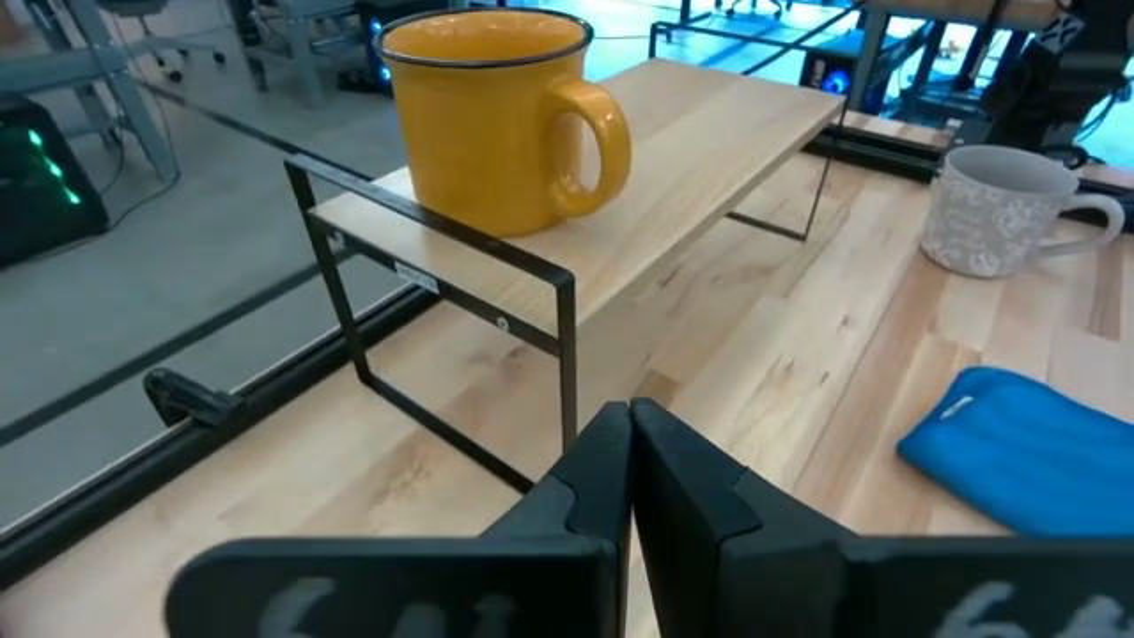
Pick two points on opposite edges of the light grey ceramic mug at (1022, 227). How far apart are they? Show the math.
True size ≈ 11.5 cm
Edge pixels: (1013, 272), (1039, 154)
Apparent size = √((1039 - 1013)² + (272 - 154)²) = 121 px
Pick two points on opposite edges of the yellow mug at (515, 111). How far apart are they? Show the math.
True size ≈ 10.4 cm
Edge pixels: (407, 141), (603, 88)
Apparent size = √((603 - 407)² + (141 - 88)²) = 203 px
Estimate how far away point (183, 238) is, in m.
2.197
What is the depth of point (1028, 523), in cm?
33.7
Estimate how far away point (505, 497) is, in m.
0.366
